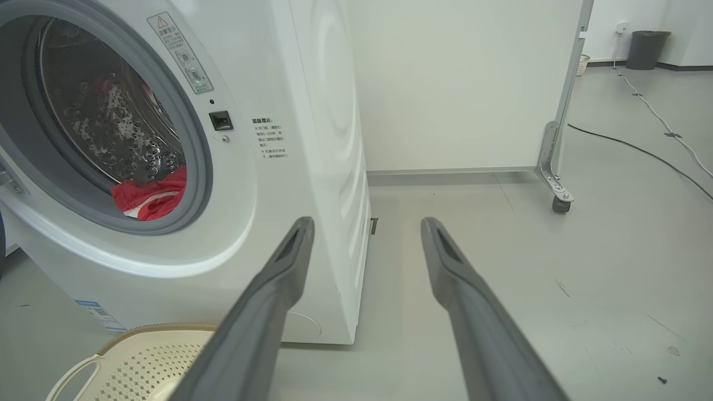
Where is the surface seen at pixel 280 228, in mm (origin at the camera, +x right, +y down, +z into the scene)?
(-102, 12, 375)

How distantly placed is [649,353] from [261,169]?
73.4 centimetres

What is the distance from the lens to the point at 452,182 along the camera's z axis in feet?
3.43

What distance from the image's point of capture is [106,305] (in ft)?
1.78

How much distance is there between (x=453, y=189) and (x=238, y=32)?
0.90m

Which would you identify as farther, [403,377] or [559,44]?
[559,44]

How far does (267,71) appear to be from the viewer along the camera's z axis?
0.26m

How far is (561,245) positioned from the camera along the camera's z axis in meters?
0.72

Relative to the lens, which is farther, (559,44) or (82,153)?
(559,44)

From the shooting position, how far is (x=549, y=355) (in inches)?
19.82

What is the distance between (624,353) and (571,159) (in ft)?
2.81

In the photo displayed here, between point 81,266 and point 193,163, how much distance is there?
13.57 inches

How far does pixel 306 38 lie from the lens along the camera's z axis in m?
0.31

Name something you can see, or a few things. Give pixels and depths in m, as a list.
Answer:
- steel drum [111, 122]: 0.563 m
- dark bin [646, 42]: 1.850 m

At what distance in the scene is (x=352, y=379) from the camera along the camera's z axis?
51.4 centimetres

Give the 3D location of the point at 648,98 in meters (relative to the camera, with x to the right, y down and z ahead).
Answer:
(1.678, -0.692, 1.509)

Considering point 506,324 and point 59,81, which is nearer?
point 506,324

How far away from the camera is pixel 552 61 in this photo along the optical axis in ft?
2.36
